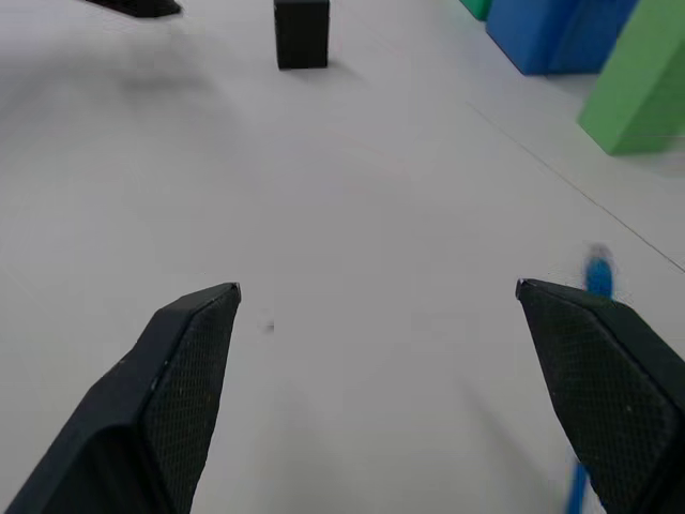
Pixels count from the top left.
Query: Between the spot at pixel (628, 105) and the spot at pixel (492, 51), how much farther out is the latter in cm? Number only.
Result: 12.4
Query: is the spot at pixel (128, 375) more distant from the lens than the spot at pixel (641, 106)
(Y/N)
Result: N
Query: Compute the depth of the spot at pixel (516, 71) in camera coordinates. Use cm. Number only.
Result: 37.9
Query: Checking: how far is the spot at pixel (516, 71) from the spot at pixel (271, 64) in cm? Number only.
Result: 21.9
